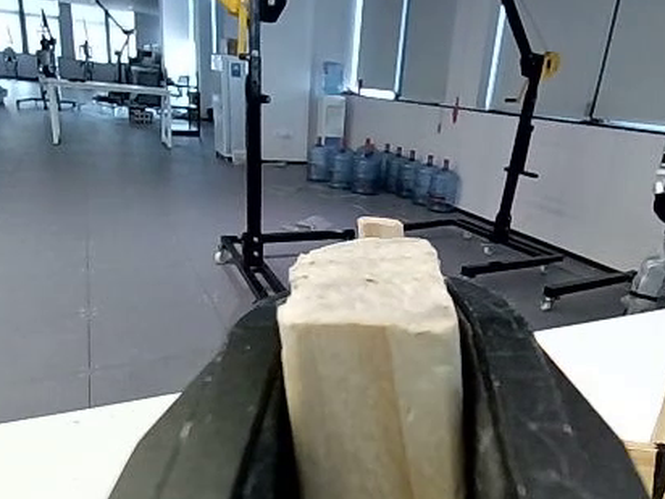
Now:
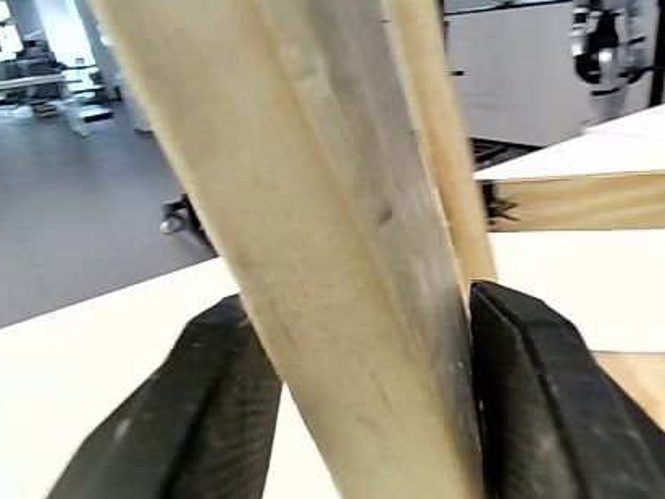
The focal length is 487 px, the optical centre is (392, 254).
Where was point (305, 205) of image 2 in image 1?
out of view
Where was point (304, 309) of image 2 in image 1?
moved
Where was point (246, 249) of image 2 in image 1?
moved
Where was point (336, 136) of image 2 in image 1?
moved
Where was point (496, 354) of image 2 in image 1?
on the gripper
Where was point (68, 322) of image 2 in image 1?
[124, 427]
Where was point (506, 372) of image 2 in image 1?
on the gripper
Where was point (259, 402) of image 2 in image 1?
on the gripper
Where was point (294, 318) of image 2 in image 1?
moved
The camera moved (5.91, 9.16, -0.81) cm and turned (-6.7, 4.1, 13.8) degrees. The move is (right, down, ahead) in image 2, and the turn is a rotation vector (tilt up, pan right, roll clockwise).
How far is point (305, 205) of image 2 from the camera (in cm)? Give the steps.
In image 1: out of view, so can't triangulate
Depth ≈ 5.9 cm
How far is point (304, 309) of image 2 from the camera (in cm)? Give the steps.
In image 1: it moved, so can't triangulate
Depth ≈ 6.3 cm
